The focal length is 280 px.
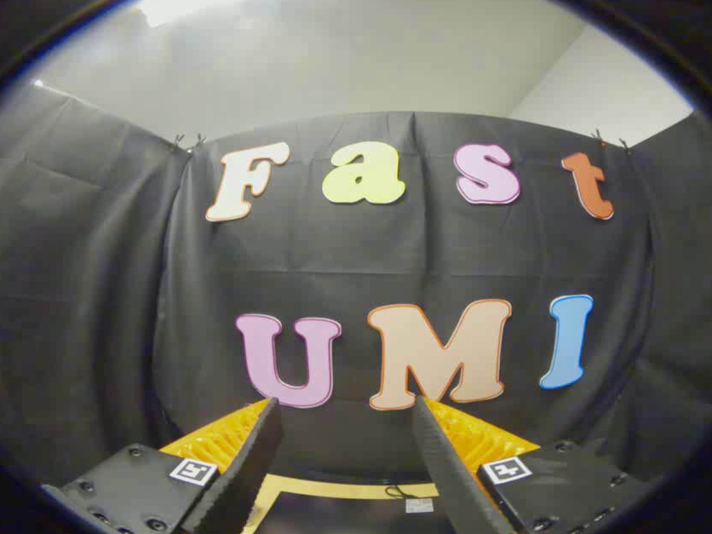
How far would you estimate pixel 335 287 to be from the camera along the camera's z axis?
70.9 centimetres

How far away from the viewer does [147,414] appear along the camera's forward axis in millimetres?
602

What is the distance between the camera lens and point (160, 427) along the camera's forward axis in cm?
62.2

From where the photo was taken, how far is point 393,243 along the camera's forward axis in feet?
2.363

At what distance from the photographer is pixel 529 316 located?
63.0 centimetres

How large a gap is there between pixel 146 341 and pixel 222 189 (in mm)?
638

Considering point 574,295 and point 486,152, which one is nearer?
point 574,295

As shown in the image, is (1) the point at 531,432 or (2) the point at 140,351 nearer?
(1) the point at 531,432

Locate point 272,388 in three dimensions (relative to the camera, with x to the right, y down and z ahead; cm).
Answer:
(-23.0, 37.8, 67.3)

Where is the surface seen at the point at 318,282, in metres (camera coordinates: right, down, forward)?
(-0.096, 0.045, 0.718)

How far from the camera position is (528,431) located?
0.562 meters

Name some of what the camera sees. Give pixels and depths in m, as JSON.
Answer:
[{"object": "light wooden table", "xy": [350, 486], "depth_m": 0.557}]

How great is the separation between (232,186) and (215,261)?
0.294m

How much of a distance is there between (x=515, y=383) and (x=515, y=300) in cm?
26.3

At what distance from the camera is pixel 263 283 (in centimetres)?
73.7

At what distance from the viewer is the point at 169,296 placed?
0.759 metres

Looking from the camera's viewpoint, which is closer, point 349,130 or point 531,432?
point 531,432

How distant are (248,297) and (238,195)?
387 millimetres
